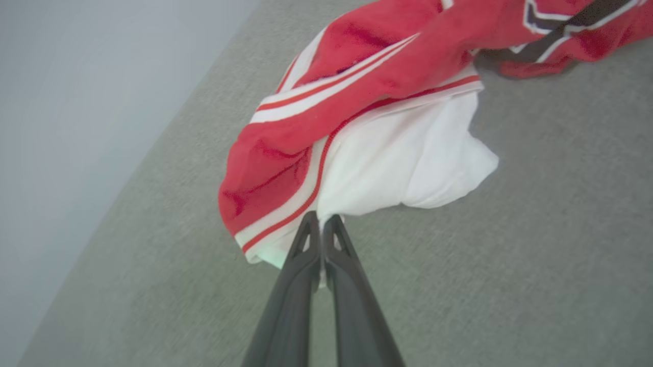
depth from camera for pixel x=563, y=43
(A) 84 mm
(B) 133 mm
B
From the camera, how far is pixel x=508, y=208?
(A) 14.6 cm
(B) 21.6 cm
A
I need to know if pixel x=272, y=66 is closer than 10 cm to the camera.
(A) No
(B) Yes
A
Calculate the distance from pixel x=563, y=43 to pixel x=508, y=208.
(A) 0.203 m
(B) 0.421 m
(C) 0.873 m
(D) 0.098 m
D
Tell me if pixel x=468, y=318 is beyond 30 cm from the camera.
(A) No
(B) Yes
A
